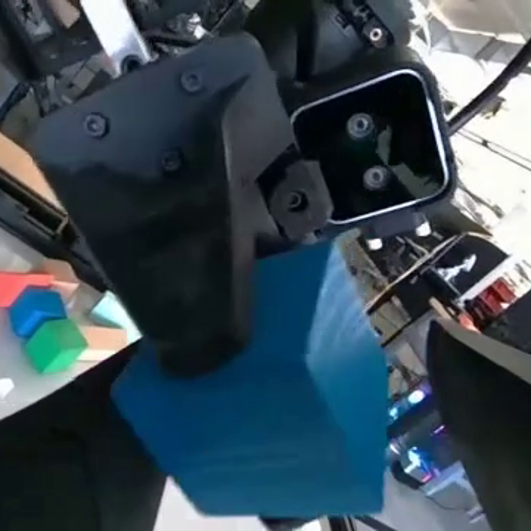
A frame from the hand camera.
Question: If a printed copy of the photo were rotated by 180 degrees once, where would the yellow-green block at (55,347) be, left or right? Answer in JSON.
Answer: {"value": "right"}

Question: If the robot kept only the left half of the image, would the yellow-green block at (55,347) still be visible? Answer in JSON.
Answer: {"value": "yes"}

